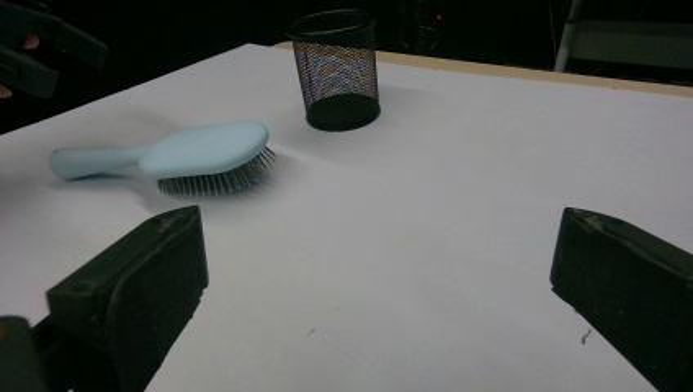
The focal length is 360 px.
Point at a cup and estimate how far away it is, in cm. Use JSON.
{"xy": [332, 35], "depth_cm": 30.6}
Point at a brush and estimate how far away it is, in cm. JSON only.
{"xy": [210, 159], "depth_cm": 27.1}
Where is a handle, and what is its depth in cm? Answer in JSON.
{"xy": [76, 162], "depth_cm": 33.4}
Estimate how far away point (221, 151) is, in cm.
27.5
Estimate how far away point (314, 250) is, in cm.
24.0
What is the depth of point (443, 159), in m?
0.306
